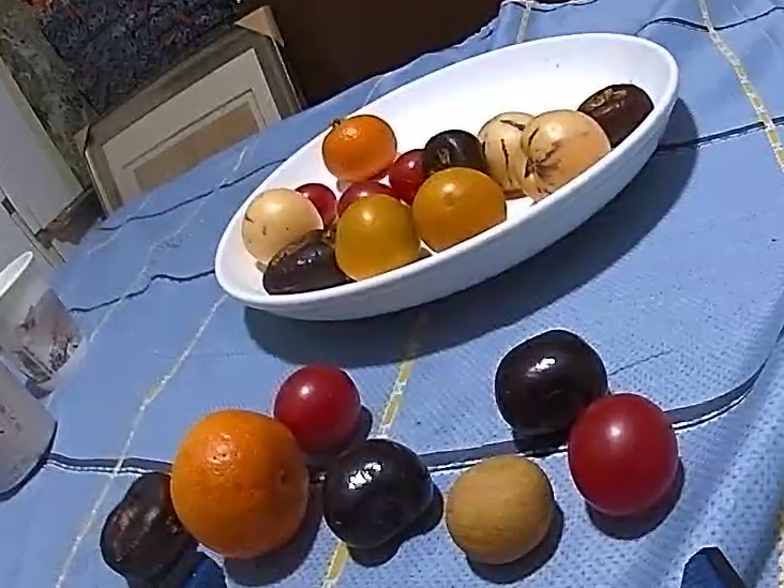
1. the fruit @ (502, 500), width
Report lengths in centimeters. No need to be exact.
3 centimeters.
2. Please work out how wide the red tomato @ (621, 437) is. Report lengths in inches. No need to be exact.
1 inch.
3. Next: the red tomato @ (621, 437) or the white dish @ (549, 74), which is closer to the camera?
The red tomato.
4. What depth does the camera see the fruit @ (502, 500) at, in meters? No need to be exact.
0.16 meters.
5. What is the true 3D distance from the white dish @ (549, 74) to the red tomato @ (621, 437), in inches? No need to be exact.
12 inches.
